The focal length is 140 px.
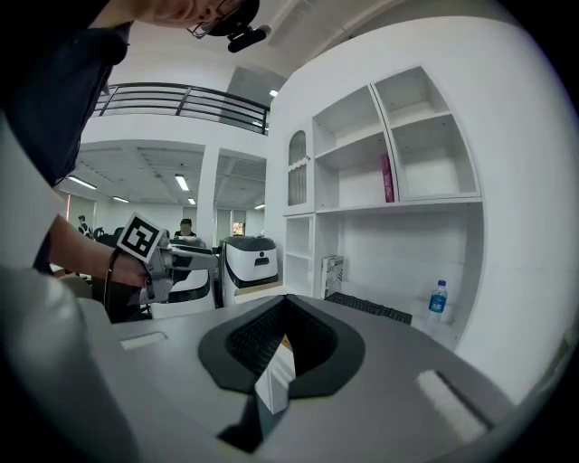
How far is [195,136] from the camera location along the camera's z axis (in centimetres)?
150.3

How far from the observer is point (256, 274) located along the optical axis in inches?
50.77

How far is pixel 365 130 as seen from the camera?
68.8 centimetres

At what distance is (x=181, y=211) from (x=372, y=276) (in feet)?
22.781

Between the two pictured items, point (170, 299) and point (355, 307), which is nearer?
point (355, 307)

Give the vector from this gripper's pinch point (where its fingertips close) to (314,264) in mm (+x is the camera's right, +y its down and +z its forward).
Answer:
(139, 132, 616)

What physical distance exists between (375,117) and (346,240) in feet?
2.706

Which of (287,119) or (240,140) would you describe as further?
(240,140)

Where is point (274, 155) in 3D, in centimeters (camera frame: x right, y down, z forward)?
(-22.1, -106.9, 181.7)

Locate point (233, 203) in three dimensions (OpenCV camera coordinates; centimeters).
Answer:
(-202.1, -98.9, 467.9)

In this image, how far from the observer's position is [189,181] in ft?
10.394

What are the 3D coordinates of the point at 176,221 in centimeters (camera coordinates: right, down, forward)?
(-495.3, -41.0, 499.8)

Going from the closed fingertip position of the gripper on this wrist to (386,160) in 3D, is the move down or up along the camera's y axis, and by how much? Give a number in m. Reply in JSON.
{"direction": "up", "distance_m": 0.359}

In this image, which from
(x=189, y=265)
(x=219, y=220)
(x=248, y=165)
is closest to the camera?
(x=189, y=265)

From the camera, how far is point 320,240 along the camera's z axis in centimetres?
74.8

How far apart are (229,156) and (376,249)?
2425 mm

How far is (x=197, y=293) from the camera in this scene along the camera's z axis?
0.961 meters

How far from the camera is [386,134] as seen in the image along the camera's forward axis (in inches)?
16.36

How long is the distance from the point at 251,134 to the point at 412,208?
7.870 feet

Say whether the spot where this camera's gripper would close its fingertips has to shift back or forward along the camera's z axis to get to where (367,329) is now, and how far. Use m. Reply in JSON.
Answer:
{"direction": "back", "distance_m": 0.049}

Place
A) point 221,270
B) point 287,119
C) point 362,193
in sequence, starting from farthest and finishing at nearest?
1. point 287,119
2. point 221,270
3. point 362,193

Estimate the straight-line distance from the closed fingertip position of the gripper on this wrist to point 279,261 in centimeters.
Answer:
155.4

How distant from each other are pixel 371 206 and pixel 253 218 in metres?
4.833

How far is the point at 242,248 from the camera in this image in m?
1.262

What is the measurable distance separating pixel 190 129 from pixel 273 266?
223.2 centimetres

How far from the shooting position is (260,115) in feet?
7.170

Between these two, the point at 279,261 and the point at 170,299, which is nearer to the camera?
the point at 170,299
